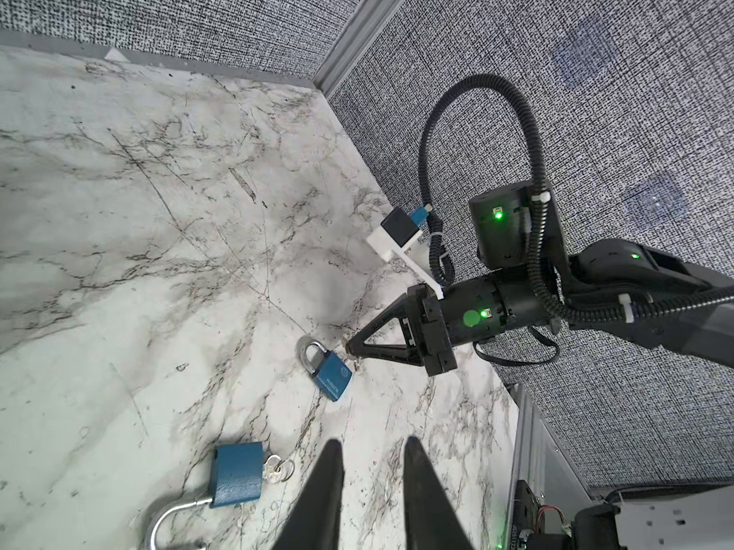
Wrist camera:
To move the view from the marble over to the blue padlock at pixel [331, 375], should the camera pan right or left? right
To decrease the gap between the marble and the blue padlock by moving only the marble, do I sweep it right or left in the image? right
